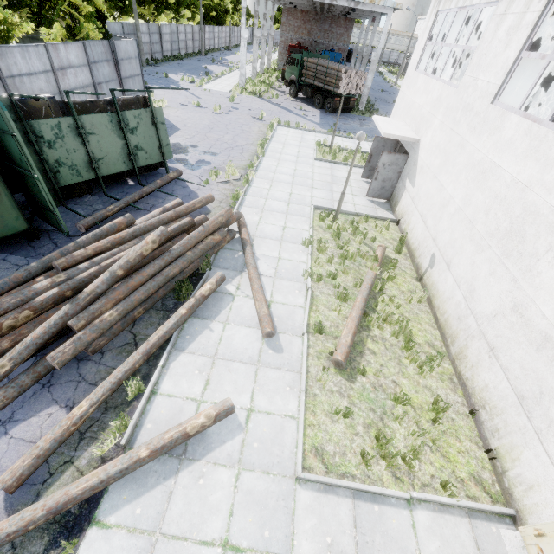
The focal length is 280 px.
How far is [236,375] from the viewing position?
6.06m

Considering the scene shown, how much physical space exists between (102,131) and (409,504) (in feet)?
44.7

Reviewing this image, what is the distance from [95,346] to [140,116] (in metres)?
9.36

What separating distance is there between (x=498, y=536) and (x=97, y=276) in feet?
30.2

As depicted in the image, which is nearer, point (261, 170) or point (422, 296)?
point (422, 296)

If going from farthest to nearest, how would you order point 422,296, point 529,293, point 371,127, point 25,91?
point 371,127, point 25,91, point 422,296, point 529,293

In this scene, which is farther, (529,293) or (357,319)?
(357,319)

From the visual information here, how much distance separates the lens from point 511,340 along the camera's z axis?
543 cm

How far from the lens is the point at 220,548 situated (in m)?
4.07

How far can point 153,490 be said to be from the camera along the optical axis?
446cm

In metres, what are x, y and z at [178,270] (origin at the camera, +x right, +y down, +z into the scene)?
(-2.64, -0.17, 7.44)

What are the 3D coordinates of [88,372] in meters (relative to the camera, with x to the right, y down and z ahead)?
(-3.87, 1.97, 5.70)

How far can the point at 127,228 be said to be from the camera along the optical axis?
8.32 m

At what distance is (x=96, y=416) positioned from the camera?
16.8ft

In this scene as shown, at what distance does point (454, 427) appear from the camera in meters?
5.84

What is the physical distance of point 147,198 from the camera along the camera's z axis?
11.0 meters

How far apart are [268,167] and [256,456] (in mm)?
13472

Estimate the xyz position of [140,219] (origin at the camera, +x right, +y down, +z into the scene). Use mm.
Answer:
(-4291, -1812, 8719)

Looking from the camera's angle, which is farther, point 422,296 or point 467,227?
point 422,296

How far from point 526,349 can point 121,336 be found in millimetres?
8271

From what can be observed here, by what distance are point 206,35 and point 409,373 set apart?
65971 mm

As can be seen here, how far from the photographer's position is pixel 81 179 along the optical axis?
10.0m

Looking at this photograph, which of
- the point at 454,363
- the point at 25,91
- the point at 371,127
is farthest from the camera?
the point at 371,127
